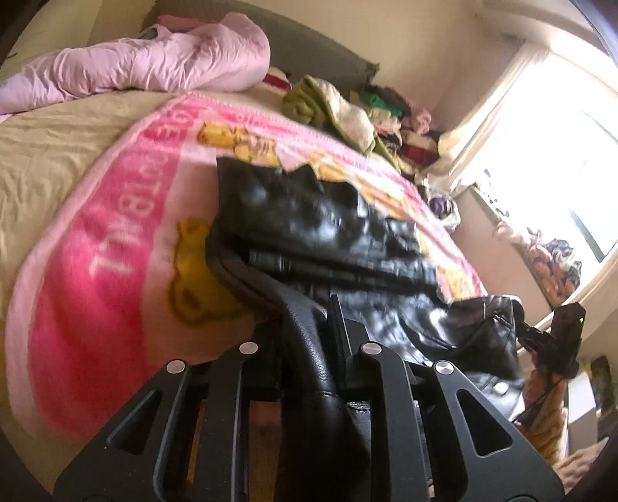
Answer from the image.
How far apart, point to point, are the spot at (x=344, y=165) and the spot at (x=379, y=82)? Report lengths in centimeters. -> About 203 cm.
distance from camera to the spot at (x=395, y=145)? Report lengths in centimeters. -> About 175 cm.
Report the depth value at the spot at (x=379, y=82). Report lengths in centimeters. -> About 200 cm.
Please report the distance between the lens and the spot at (x=456, y=80). Report lengths in centimeters. -> About 193 cm.
Need the farther of the spot at (x=344, y=165) and the spot at (x=511, y=244) from the camera. -> The spot at (x=511, y=244).
Where along the depth axis is the spot at (x=120, y=287), counting from the camera? Report lengths in centimeters. -> About 17 cm.
